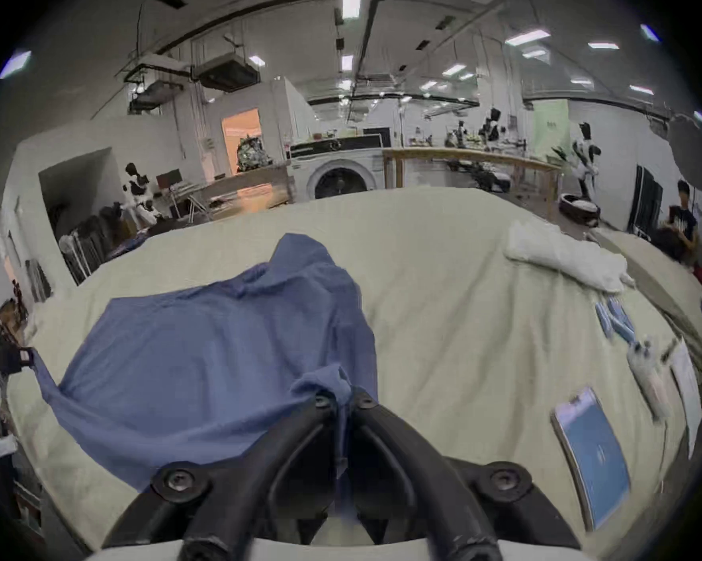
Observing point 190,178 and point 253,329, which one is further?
point 190,178

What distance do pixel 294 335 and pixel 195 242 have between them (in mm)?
662

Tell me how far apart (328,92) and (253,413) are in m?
8.577

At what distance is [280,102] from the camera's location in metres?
4.636

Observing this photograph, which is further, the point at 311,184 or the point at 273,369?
the point at 311,184

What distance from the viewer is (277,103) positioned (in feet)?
15.188

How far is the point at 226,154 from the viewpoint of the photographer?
5.140 m

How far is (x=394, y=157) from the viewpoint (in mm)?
1348

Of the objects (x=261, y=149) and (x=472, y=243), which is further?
(x=261, y=149)

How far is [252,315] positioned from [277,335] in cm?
6.8

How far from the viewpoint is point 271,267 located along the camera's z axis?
37.6 centimetres

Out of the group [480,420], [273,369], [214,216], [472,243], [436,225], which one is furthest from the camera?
[214,216]

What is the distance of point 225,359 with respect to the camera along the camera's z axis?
0.797 feet

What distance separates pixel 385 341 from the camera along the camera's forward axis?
0.258m

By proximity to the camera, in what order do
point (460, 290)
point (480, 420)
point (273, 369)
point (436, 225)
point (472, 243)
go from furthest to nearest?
1. point (436, 225)
2. point (472, 243)
3. point (460, 290)
4. point (273, 369)
5. point (480, 420)

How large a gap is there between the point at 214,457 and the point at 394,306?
269 millimetres

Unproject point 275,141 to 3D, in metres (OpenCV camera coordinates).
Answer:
(-1.987, -3.788, 5.153)

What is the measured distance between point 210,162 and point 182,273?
647.7 cm

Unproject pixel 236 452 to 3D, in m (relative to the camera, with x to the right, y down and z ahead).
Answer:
(-0.082, 0.125, 0.118)

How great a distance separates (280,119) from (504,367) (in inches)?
265.41

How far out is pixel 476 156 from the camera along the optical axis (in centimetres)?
127.6

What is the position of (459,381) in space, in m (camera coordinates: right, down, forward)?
(0.112, 0.102, 0.200)

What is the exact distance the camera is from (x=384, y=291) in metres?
0.337
